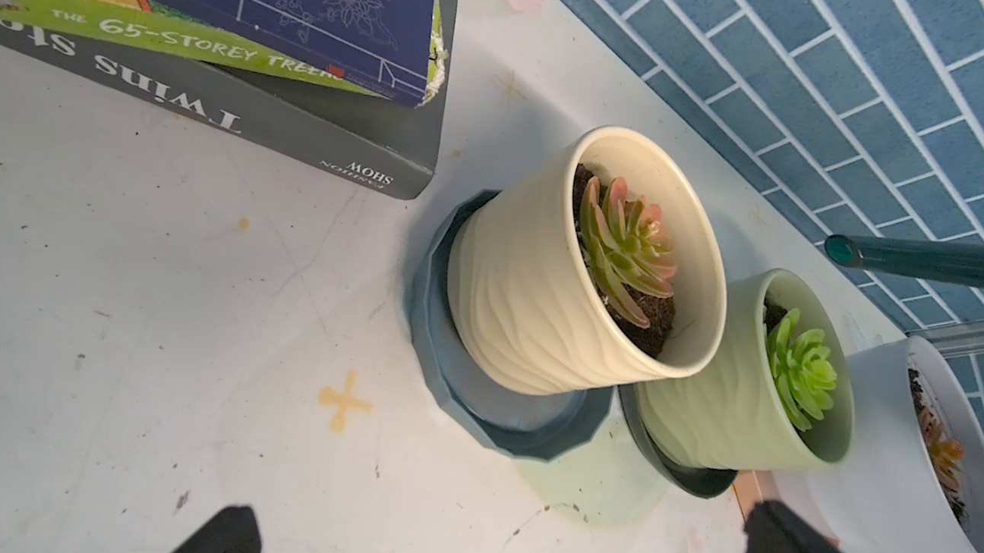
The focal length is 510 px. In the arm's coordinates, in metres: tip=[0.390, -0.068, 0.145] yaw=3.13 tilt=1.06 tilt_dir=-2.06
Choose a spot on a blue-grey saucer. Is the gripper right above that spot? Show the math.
Blue-grey saucer: at (525, 425)
Spot straight below the gripper: (273, 489)
Gap right in the image ≈ 0.118 m
Gap up in the image ≈ 0.024 m
Image right, in the arm's axes = (cos(yaw), sin(yaw)) = (cos(3.13), sin(3.13)) = (-1.000, 0.012)
Image up, in the arm's axes = (-sin(yaw), cos(yaw)) = (-0.012, -1.000)
Move = gap right * image right + gap up * image up = 0.118 * (-1.000, 0.012) + 0.024 * (-0.012, -1.000) = (-0.118, -0.023) m
Goal = tip + move = (0.390, -0.068) + (-0.118, -0.023) = (0.272, -0.091) m
Distance to move = sqrt((-0.118)^2 + (-0.023)^2) = 0.120 m
Lined up (within 0.02 m)? 0.120 >= 0.02, so no
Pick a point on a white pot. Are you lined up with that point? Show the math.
White pot: at (544, 340)
Spot straight below the gripper: (273, 489)
Gap right in the image ≈ 0.077 m
Gap up in the image ≈ 0.051 m
Image right, in the arm's axes = (cos(yaw), sin(yaw)) = (cos(3.13), sin(3.13)) = (-1.000, 0.012)
Image up, in the arm's axes = (-sin(yaw), cos(yaw)) = (-0.012, -1.000)
Move = gap right * image right + gap up * image up = 0.077 * (-1.000, 0.012) + 0.051 * (-0.012, -1.000) = (-0.078, -0.050) m
Goal = tip + move = (0.390, -0.068) + (-0.078, -0.050) = (0.312, -0.118) m
Distance to move = sqrt((-0.078)^2 + (-0.050)^2) = 0.093 m
Lined up (within 0.02 m)? 0.093 >= 0.02, so no
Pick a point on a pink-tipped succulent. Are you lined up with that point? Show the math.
Pink-tipped succulent: at (620, 233)
Spot straight below the gripper: (273, 489)
Gap right in the image ≈ 0.101 m
Gap up in the image ≈ 0.092 m
Image right, in the arm's axes = (cos(yaw), sin(yaw)) = (cos(3.13), sin(3.13)) = (-1.000, 0.012)
Image up, in the arm's axes = (-sin(yaw), cos(yaw)) = (-0.012, -1.000)
Move = gap right * image right + gap up * image up = 0.101 * (-1.000, 0.012) + 0.092 * (-0.012, -1.000) = (-0.102, -0.091) m
Goal = tip + move = (0.390, -0.068) + (-0.102, -0.091) = (0.288, -0.159) m
Distance to move = sqrt((-0.102)^2 + (-0.091)^2) = 0.137 m
Lined up (within 0.02 m)? 0.137 >= 0.02, so no
